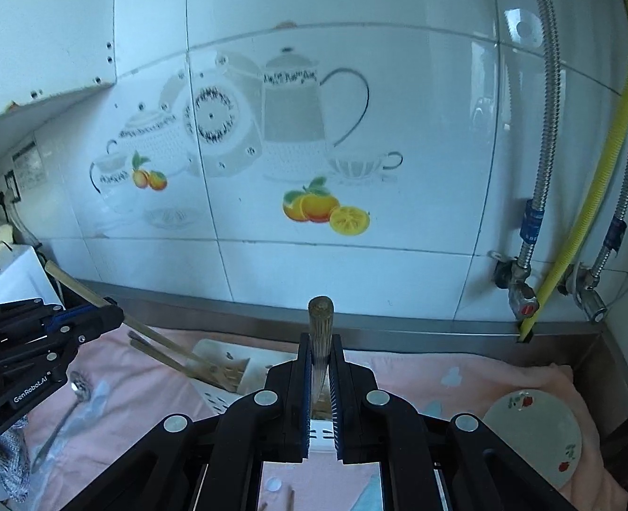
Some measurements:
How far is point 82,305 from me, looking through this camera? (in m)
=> 0.167 m
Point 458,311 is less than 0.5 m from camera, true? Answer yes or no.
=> Yes
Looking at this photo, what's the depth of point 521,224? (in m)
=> 0.263 m
